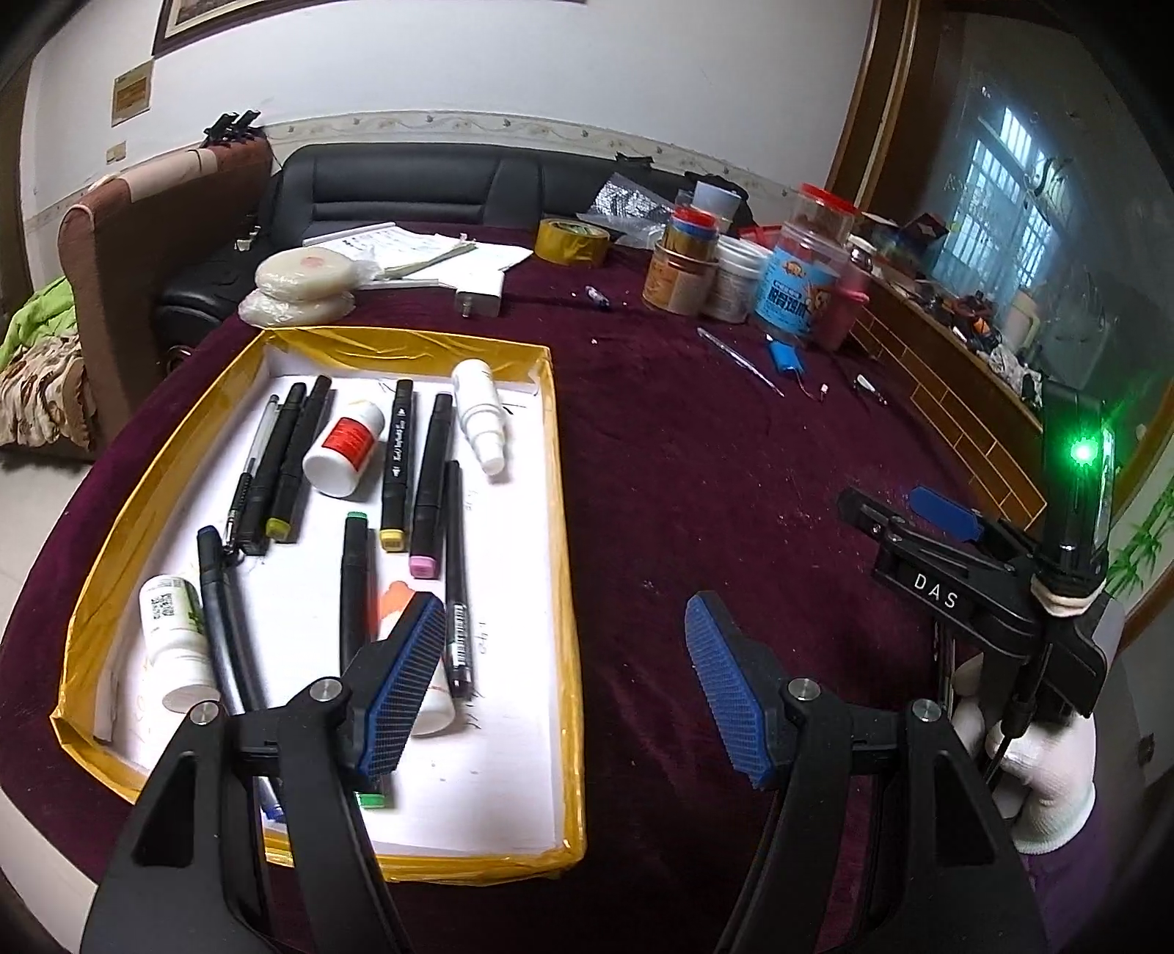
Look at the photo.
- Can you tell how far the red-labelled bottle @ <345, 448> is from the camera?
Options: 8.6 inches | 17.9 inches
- 8.6 inches
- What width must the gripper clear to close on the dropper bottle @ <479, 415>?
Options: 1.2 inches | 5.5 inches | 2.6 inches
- 1.2 inches
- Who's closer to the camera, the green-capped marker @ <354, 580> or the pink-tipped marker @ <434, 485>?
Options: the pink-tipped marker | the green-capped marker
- the green-capped marker
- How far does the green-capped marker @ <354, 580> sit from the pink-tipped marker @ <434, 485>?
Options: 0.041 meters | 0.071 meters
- 0.071 meters
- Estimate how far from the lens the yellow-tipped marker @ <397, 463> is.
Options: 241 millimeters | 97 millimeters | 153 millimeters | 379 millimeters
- 241 millimeters
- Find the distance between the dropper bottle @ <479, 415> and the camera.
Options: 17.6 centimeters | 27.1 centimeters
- 27.1 centimeters
